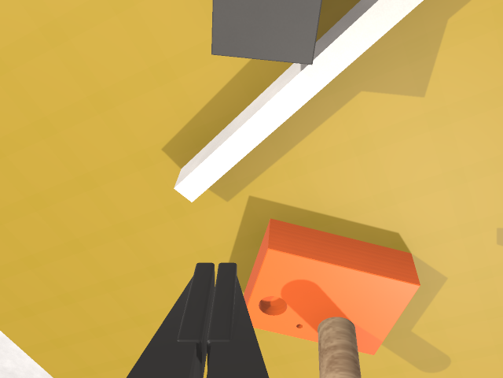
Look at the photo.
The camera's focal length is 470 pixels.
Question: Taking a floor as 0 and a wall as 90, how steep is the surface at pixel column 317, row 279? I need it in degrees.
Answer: 0

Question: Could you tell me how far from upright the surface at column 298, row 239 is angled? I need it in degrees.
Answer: 0

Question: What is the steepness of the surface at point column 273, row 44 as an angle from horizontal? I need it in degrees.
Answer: 0

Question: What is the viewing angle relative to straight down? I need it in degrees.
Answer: 35

